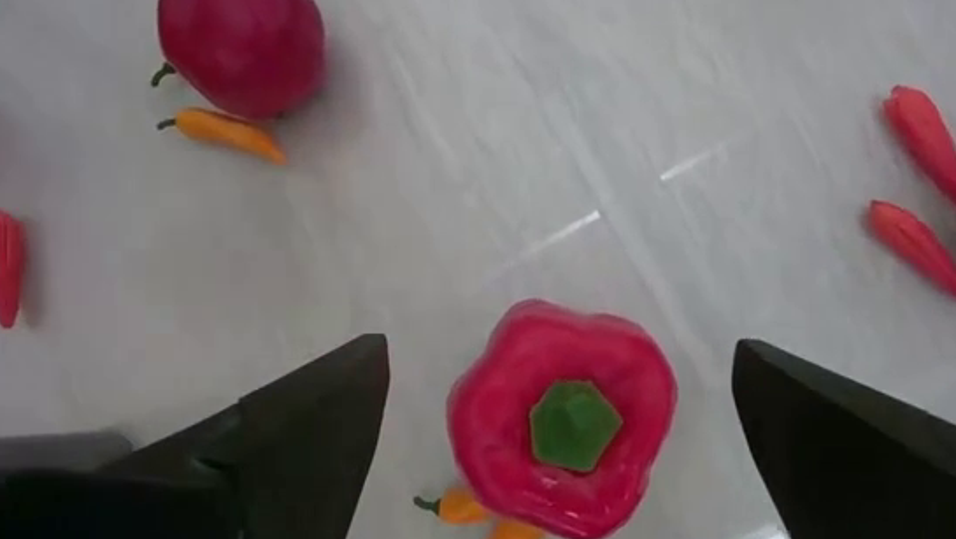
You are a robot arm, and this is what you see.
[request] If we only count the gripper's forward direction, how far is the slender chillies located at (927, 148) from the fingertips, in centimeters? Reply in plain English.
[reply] Depth-wise, along the approach, the slender chillies located at (927, 148) lies in front of the fingers by 14.2 cm.
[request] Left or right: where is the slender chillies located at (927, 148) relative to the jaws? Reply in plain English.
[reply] The lateral correction needed for the slender chillies located at (927, 148) is to the right.
